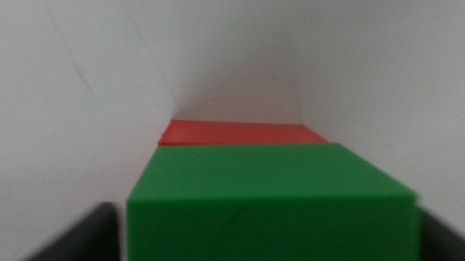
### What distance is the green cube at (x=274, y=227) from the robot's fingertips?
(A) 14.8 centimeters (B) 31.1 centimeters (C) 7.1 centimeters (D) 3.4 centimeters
D

